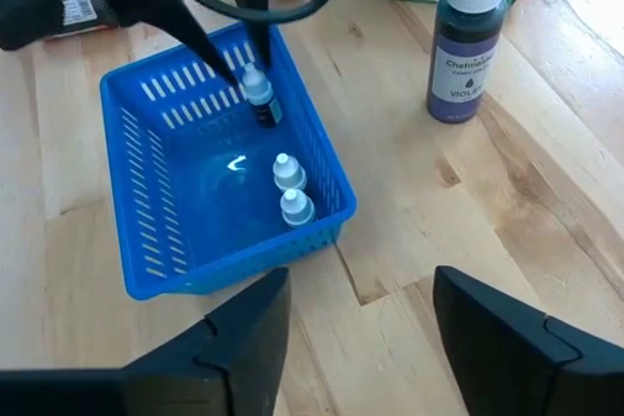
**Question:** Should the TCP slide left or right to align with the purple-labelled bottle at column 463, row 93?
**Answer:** From what I can see, right.

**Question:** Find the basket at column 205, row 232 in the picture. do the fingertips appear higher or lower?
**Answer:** The fingertips are lower in the picture.

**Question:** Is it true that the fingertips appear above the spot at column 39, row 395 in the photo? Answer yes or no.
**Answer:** Yes.

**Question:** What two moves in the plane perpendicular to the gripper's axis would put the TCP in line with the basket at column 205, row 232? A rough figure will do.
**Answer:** The alignment correction needed for the basket at column 205, row 232 in the tool frame is 9 centimeters to the left and 4 centimeters down.

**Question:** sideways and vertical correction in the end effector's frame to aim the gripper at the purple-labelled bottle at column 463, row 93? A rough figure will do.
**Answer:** The alignment correction needed for the purple-labelled bottle at column 463, row 93 in the gripper's frame is 7 centimeters to the right and 4 centimeters up.

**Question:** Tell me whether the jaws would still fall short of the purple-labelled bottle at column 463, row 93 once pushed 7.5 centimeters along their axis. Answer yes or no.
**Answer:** yes

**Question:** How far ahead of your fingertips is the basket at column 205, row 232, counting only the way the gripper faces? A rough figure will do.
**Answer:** 14 centimeters or so.

